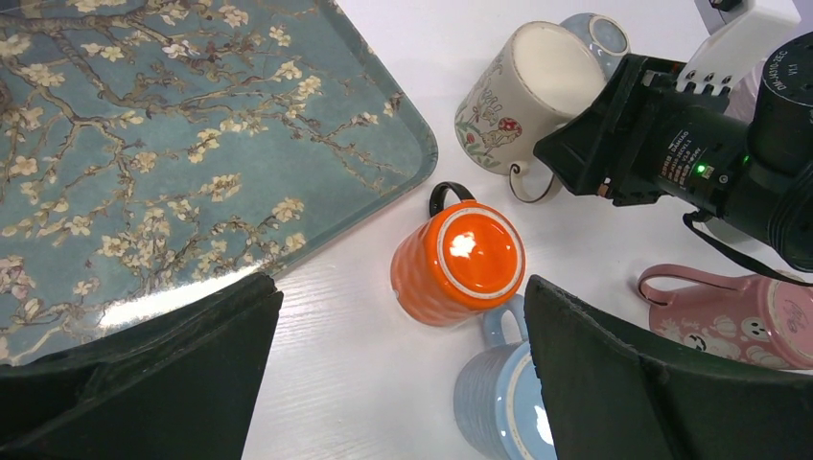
Question: Suppose a hand presses on the camera-view left side of the pink mug seen at (x=740, y=318) and shoves it sideways; will the pink mug seen at (x=740, y=318) go toward the gripper or away from the gripper?
Answer: away from the gripper

Question: Along the image's horizontal, which way should someone push the blue mug seen at (x=500, y=416) to move it toward the pink mug seen at (x=740, y=318), right or left?
Answer: right

Question: Seen from the wrist camera, if the blue mug seen at (x=500, y=416) were carried over to a box held by the gripper, which way would the blue mug seen at (x=500, y=416) move, left or right?
Answer: left

